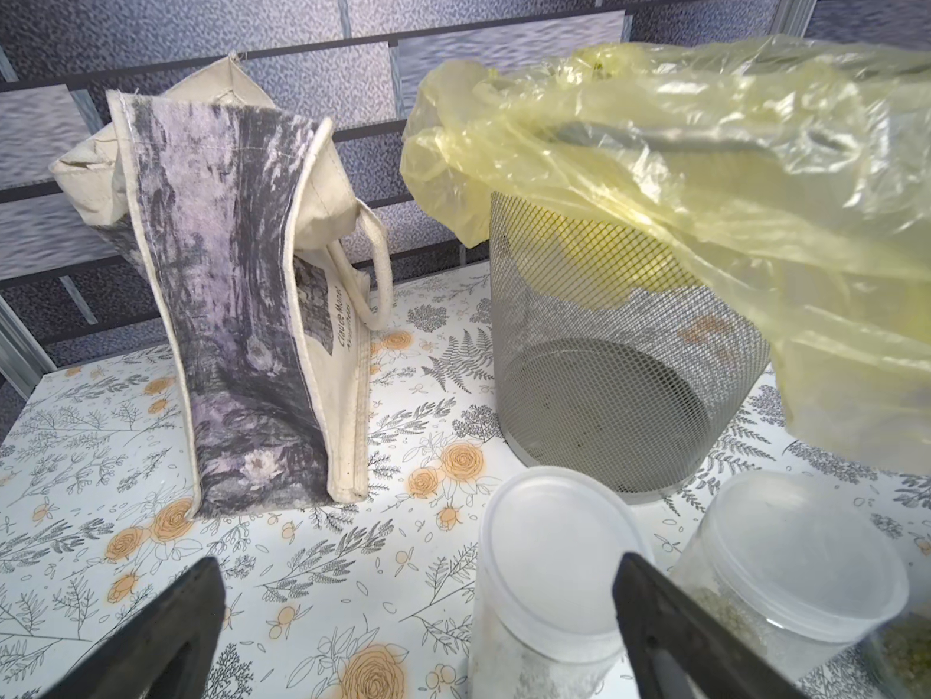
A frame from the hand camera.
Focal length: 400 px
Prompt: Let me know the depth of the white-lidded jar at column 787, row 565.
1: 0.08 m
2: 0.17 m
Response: 2

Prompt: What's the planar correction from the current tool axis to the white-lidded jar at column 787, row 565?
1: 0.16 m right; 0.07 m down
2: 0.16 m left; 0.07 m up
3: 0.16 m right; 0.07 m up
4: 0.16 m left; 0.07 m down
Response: 1

